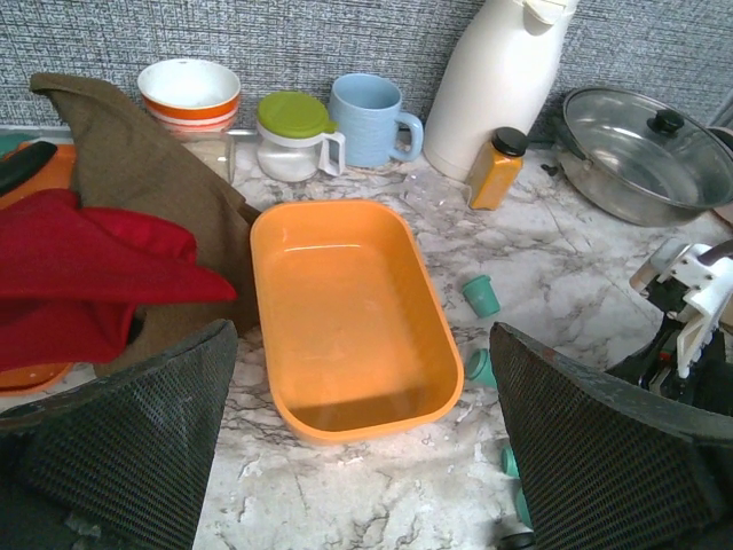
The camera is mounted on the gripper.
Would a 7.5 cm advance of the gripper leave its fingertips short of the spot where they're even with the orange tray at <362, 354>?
Yes.
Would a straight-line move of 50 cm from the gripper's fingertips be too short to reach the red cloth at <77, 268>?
No.
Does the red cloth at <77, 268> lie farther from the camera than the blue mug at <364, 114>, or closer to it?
Closer.
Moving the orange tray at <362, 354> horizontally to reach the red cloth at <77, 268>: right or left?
Left.
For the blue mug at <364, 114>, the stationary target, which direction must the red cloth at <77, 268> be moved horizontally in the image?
Right.
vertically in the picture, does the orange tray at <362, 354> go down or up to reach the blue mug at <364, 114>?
Up.
